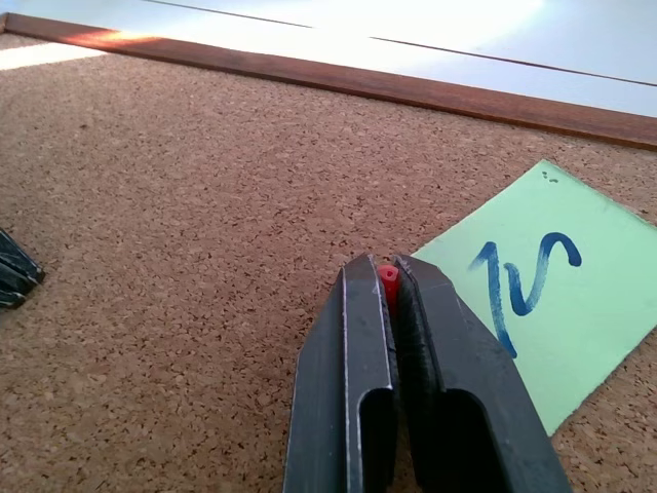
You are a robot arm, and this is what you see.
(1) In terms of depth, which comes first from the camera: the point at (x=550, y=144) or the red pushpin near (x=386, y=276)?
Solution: Should be the red pushpin near (x=386, y=276).
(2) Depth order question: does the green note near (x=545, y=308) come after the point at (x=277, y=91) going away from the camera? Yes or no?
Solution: No.
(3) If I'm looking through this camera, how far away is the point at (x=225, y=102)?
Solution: I'd estimate 17.0 centimeters.
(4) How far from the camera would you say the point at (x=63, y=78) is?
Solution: Roughly 18.9 centimeters.
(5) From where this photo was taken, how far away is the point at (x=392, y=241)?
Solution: It's roughly 11.9 centimeters from the lens.
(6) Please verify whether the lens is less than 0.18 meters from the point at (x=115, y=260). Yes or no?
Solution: Yes.
